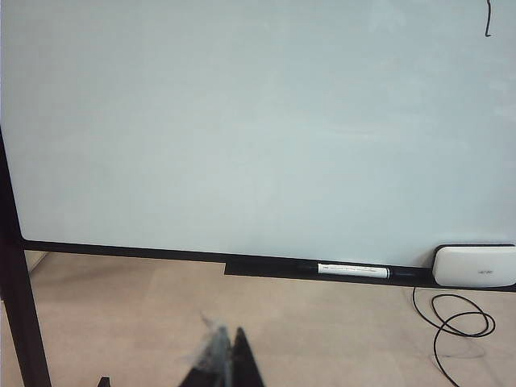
I need to center on the whiteboard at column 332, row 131. Shift left or right? right
Given the gripper's current pointing direction, how far ahead of the fingertips is the whiteboard in metres? A rough figure will do. Just the number. 0.40
